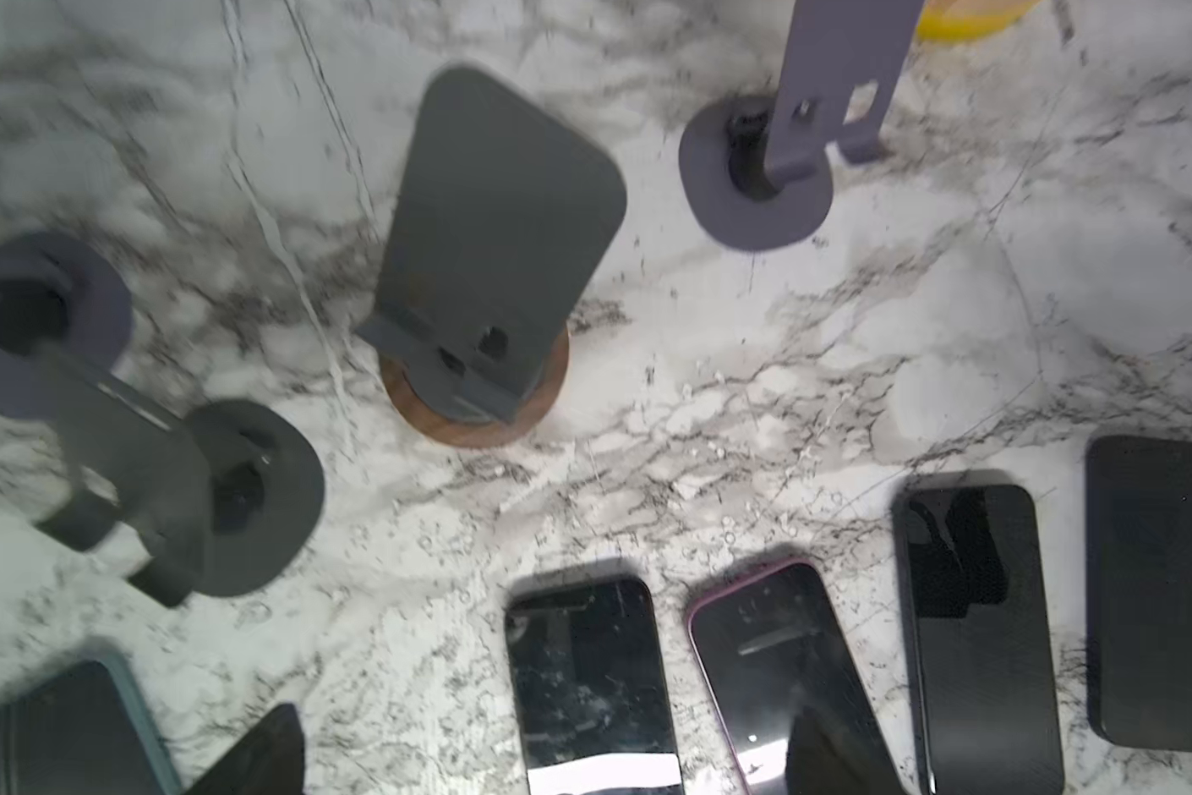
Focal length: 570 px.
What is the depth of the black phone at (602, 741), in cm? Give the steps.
Actual size ≈ 7.0 cm
Opposite edges: (522, 754), (674, 731)
Apparent size = sqrt((674 - 522)^2 + (754 - 731)^2) = 154 px
Depth = focal length * actual size / apparent size = 570 * 7.0 / 154 = 25.9 cm
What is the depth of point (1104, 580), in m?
0.29
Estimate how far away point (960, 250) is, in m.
0.30
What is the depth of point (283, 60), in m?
0.28
